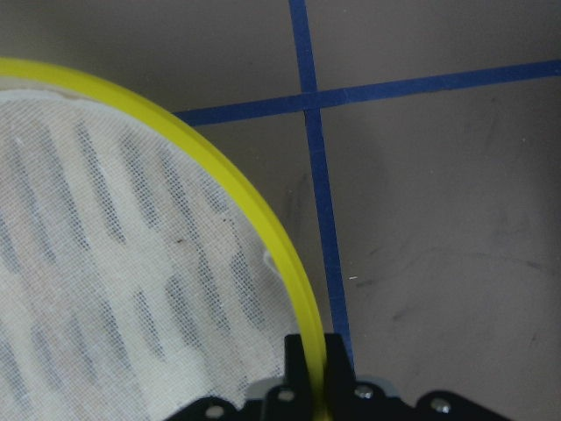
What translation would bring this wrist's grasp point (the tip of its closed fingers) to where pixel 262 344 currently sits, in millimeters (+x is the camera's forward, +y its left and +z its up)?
(5, 20, 4)

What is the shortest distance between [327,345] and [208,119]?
0.515 feet

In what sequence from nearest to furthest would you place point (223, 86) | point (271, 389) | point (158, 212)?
point (271, 389), point (158, 212), point (223, 86)

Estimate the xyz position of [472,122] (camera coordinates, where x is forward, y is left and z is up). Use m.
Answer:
(0.256, -0.118, 0.054)

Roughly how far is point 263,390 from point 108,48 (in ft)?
0.704

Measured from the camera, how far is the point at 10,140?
15.8 centimetres

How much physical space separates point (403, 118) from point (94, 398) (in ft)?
0.733

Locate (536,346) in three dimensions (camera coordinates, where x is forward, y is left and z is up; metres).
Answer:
(0.263, -0.164, -0.091)

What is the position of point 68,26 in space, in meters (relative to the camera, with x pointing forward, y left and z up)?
(0.239, 0.129, 0.108)

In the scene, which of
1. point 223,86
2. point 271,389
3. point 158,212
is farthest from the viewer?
point 223,86

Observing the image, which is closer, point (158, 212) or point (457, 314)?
point (158, 212)

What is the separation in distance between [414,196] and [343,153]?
0.053 m

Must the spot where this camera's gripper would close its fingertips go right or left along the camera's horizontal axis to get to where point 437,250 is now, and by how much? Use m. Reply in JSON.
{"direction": "right", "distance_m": 0.086}

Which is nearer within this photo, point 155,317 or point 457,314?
point 155,317

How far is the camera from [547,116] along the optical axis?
25.8cm

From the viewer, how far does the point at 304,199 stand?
0.252 m

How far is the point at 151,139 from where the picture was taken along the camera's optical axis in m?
0.157

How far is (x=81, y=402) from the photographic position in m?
0.175

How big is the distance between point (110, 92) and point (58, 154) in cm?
5.3

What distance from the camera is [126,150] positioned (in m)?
0.160

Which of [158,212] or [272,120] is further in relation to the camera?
[272,120]

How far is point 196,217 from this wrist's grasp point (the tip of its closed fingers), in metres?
0.073

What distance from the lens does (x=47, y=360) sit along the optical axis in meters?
0.174

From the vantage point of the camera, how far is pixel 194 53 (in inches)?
9.61

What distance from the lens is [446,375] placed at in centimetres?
26.0

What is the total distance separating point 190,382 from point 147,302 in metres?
0.039

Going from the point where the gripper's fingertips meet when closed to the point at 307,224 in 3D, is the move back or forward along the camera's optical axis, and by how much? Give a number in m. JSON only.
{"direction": "forward", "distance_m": 0.092}
